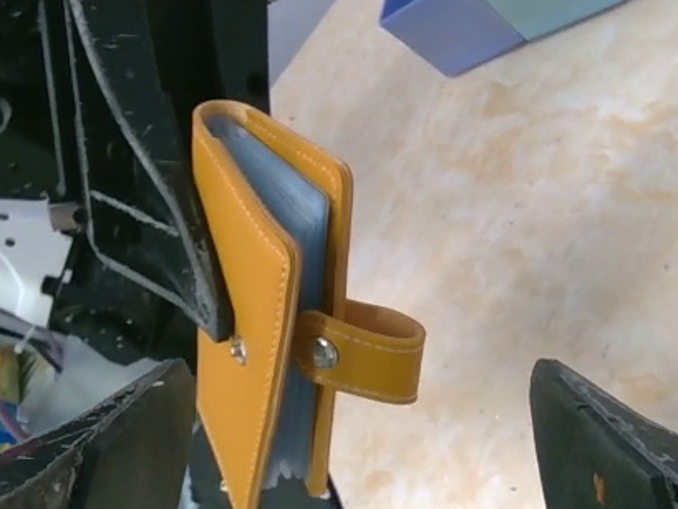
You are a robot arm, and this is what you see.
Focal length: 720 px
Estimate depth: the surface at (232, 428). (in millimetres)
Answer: Approximately 217 mm
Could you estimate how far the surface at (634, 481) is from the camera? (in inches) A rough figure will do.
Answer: Approximately 3 in
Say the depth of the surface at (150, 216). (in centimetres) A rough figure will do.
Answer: Approximately 24 cm
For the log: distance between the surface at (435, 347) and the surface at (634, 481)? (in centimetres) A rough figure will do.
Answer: Approximately 34 cm
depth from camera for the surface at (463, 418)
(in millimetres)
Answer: Approximately 385 mm
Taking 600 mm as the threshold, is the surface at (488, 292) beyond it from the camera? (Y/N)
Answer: N
